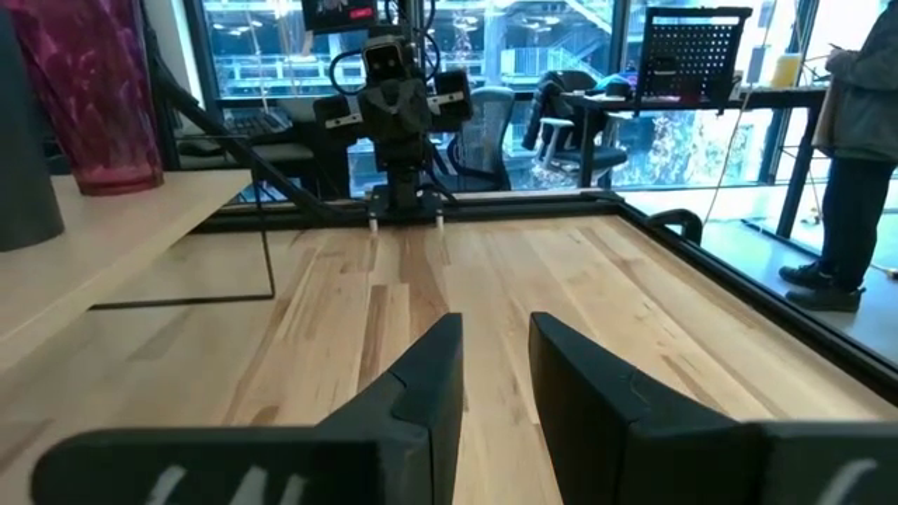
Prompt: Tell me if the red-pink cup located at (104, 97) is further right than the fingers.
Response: nope

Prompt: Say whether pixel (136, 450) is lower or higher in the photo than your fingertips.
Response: lower

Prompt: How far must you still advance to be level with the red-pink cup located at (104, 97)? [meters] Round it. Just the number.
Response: 0.28

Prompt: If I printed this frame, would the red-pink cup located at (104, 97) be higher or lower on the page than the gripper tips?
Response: higher

